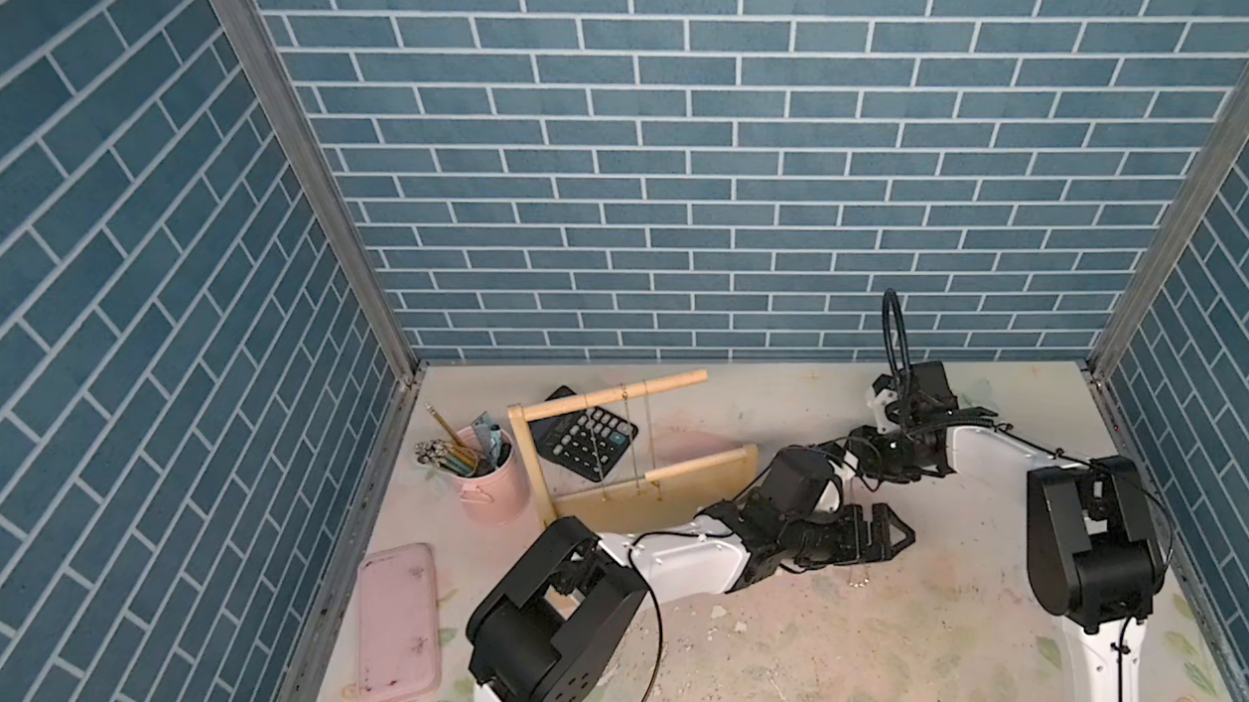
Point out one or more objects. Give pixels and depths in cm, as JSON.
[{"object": "black calculator", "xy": [589, 444], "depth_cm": 109.6}, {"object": "pink pen holder cup", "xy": [500, 495], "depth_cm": 98.1}]
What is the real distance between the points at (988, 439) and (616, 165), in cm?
60.5
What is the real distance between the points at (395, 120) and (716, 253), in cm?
45.9
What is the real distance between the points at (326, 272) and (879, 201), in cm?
79.2
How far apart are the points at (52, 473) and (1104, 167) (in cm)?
120.9
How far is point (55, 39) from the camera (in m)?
0.610
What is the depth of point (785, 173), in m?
0.995
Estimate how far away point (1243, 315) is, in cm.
93.7
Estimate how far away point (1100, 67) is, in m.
0.894
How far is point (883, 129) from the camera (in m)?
0.950
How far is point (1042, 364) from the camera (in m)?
1.261
